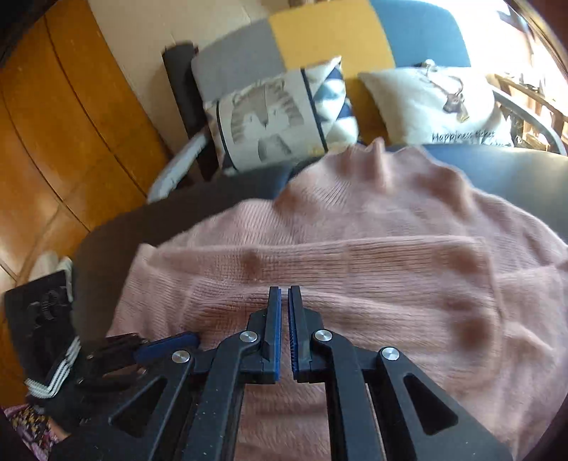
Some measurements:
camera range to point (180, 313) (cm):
16
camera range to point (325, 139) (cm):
59
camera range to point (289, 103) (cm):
56
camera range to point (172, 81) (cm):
69
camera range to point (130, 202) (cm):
91
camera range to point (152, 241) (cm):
32
